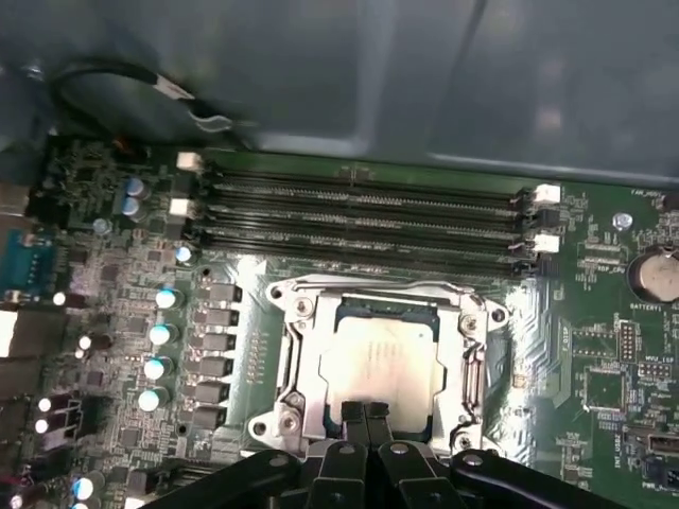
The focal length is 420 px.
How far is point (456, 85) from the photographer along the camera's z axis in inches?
5.11

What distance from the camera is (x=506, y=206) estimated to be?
0.181 metres

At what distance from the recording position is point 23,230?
0.600 ft

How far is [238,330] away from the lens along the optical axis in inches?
7.02

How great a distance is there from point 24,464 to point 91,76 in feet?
0.468

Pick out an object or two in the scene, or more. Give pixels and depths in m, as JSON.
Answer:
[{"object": "cpu", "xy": [380, 355], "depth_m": 0.168}, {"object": "green circuit board", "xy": [606, 349], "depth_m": 0.174}]

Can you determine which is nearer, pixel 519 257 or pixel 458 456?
pixel 458 456

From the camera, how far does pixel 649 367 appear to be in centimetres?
17.2

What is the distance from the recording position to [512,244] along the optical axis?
0.584ft

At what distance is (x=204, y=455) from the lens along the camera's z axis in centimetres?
17.1

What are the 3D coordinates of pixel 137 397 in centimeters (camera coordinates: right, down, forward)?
(-8.4, 5.8, 17.5)

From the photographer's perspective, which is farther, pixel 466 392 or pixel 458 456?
pixel 466 392

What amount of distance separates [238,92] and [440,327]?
0.119m

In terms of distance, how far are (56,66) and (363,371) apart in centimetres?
15.3

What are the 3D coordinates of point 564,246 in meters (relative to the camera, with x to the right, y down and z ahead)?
(0.099, -0.006, 0.181)

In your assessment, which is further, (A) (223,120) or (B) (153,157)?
(B) (153,157)

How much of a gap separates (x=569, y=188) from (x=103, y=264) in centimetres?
20.9

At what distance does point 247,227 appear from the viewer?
0.603 ft
